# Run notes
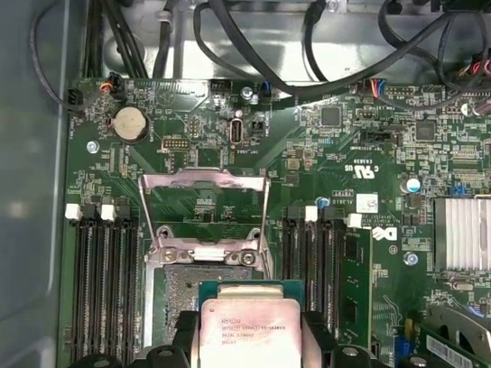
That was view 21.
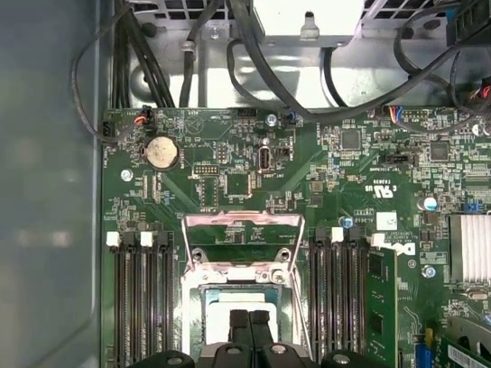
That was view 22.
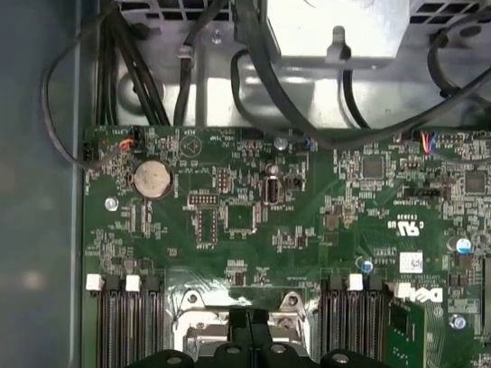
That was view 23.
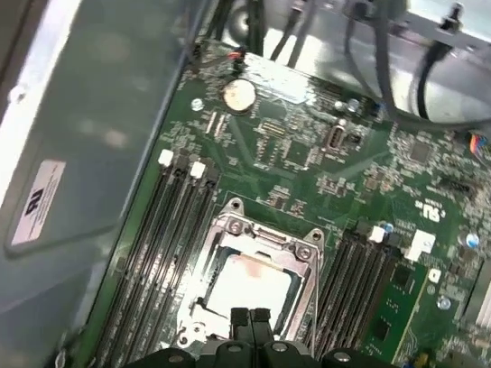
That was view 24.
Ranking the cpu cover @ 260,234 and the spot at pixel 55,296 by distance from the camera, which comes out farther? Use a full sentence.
Out of the cpu cover @ 260,234 and the spot at pixel 55,296, the one further from the camera is the cpu cover @ 260,234.
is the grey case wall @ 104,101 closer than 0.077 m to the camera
No
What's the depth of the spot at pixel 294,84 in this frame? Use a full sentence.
Seen from the camera, the spot at pixel 294,84 lies at a depth of 0.234 m.
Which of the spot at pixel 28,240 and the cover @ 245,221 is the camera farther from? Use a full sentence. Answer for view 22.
Given the spot at pixel 28,240 and the cover @ 245,221, the farther one from the lens is the cover @ 245,221.
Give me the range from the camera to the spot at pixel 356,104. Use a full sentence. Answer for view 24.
The camera depth at the spot at pixel 356,104 is 0.234 m.
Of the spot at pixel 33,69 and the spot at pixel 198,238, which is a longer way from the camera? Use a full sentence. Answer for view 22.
Of the spot at pixel 33,69 and the spot at pixel 198,238, the one sitting further away is the spot at pixel 198,238.
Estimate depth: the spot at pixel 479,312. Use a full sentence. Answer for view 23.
The spot at pixel 479,312 is at a depth of 0.204 m.
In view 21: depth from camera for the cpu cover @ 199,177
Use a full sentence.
Measured from the camera, the cpu cover @ 199,177 is 0.215 m away.
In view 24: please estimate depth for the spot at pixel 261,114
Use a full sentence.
Measured from the camera, the spot at pixel 261,114 is 0.233 m away.
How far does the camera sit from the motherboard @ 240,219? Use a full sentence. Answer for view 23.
Relative to the camera, the motherboard @ 240,219 sits at a depth of 0.200 m.
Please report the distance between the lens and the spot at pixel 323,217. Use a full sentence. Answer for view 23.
The photo places the spot at pixel 323,217 at a depth of 0.202 m.
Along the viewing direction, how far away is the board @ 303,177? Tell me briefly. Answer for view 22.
The camera is separated from the board @ 303,177 by 0.235 m.
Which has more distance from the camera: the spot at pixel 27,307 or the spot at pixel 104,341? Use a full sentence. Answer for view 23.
Depth comparison of the spot at pixel 104,341 and the spot at pixel 27,307: the farther is the spot at pixel 104,341.
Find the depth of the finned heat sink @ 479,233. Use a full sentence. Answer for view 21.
The finned heat sink @ 479,233 is at a depth of 0.211 m.
